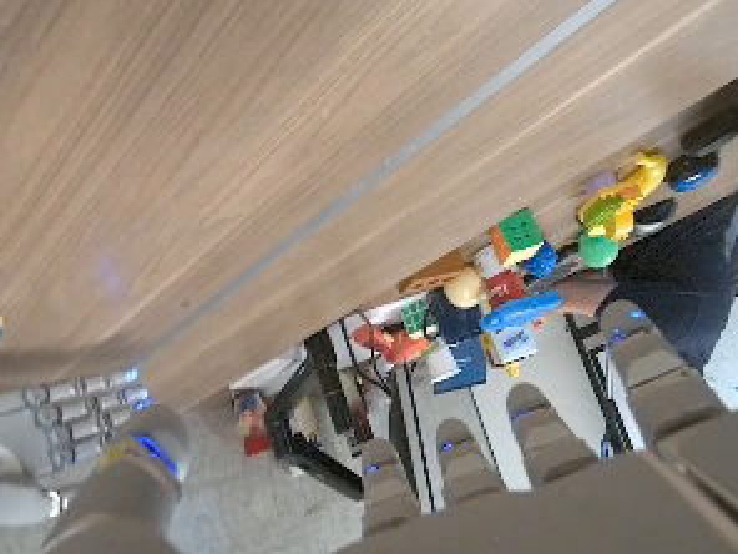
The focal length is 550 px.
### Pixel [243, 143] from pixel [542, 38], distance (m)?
0.218 m.

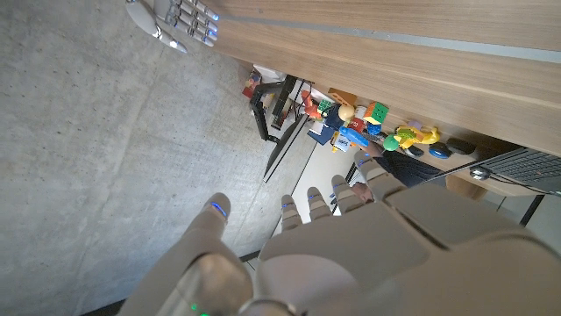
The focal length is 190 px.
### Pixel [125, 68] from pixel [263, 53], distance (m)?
0.605 m.

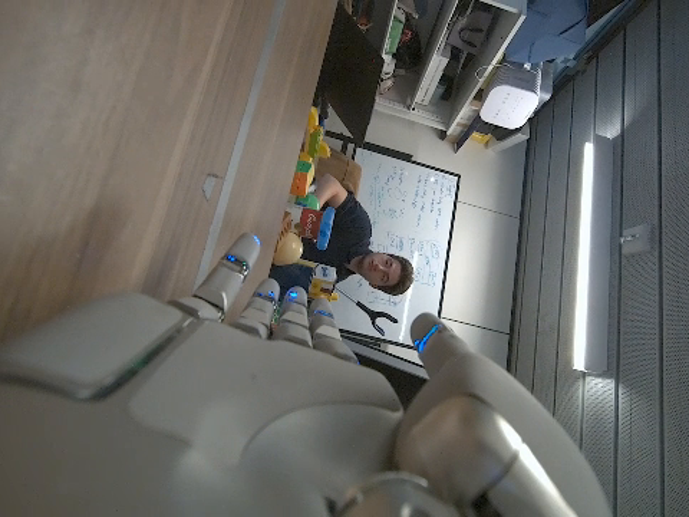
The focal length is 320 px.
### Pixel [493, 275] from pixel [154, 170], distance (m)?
2.355 m.

